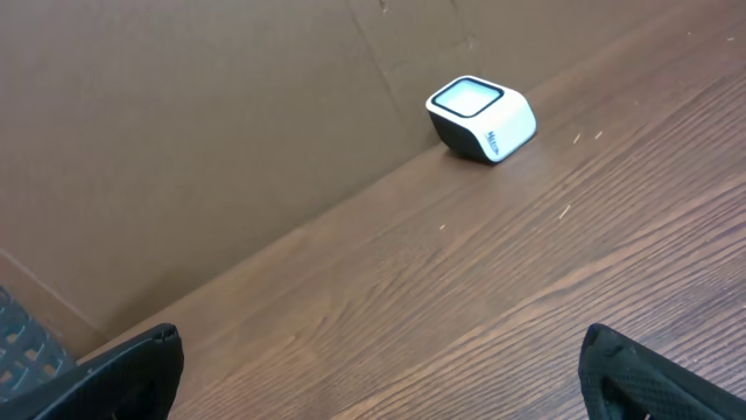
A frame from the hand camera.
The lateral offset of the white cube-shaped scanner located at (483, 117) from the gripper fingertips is 136 mm right.
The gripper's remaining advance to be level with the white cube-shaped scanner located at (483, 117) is 408 mm.
